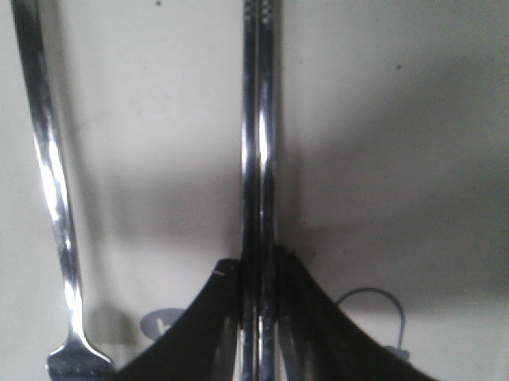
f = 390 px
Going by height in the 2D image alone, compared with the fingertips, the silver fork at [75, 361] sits lower.
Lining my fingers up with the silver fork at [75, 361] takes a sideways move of 6 cm to the left.
